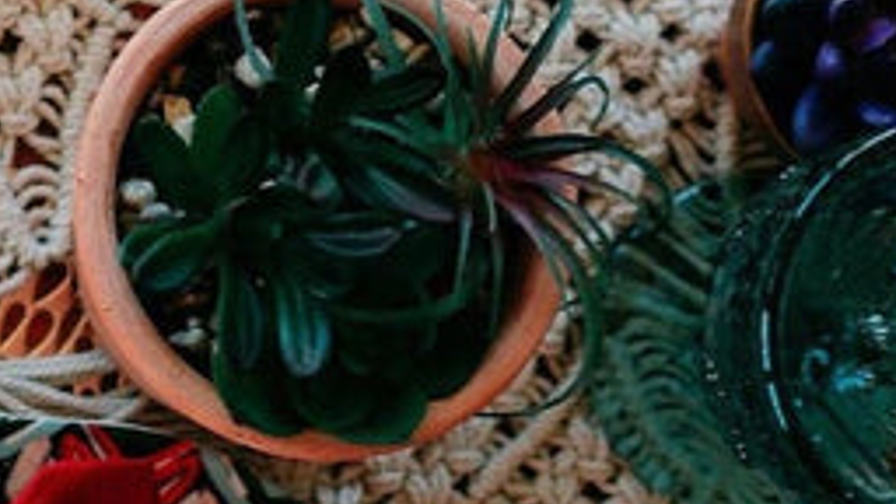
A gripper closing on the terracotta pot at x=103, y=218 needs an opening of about 4.2 inches.
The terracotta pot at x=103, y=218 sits 30.1 inches from the camera.
